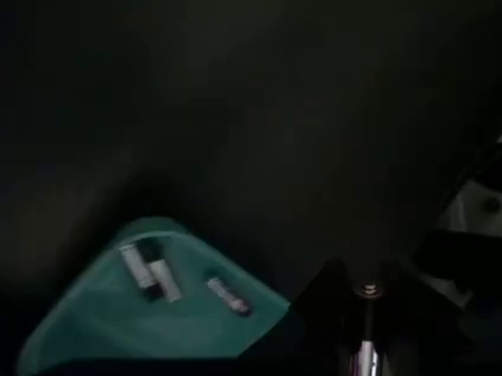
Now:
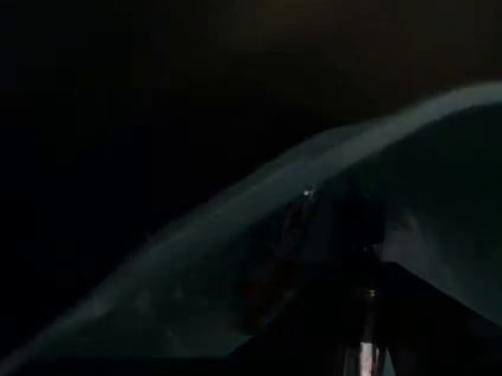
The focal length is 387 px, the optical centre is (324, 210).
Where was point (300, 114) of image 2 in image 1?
[131, 216]
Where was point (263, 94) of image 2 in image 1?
[111, 213]
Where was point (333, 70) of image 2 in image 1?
[139, 195]
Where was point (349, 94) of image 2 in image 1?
[152, 201]
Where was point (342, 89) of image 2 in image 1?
[147, 200]
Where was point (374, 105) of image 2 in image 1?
[167, 202]
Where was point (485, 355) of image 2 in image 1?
on the gripper
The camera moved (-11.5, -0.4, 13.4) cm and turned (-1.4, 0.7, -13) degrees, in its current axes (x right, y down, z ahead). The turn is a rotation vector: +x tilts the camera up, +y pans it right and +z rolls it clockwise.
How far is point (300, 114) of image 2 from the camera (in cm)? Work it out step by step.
In image 1: (131, 216)
Lens distortion: small
Corrected for the turn = (131, 216) rotated by (1.4, -0.7, 13) degrees = (130, 162)
Disparity in x = 130 - 300 = -170 px
Pixels from centre = 130 - 324 = -194 px
Depth = (focal length · move right - pixels from centre · move ahead) / disparity = (387 · (-11.5) - (-194) · 13.4) / (-170) = (-4450.5 - (-2599.6)) / (-170) = -1850.9 / (-170) = 10.9 cm
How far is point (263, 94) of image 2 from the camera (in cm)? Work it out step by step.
In image 1: (111, 213)
Lens distortion: small
Corrected for the turn = (111, 213) rotated by (1.4, -0.7, 13) degrees = (110, 155)
Disparity in x = 110 - 263 = -153 px
Pixels from centre = 110 - 324 = -214 px
Depth = (focal length · move right - pixels from centre · move ahead) / disparity = (387 · (-11.5) - (-214) · 13.4) / (-153) = (-4450.5 - (-2867.6)) / (-153) = -1582.9 / (-153) = 10.3 cm
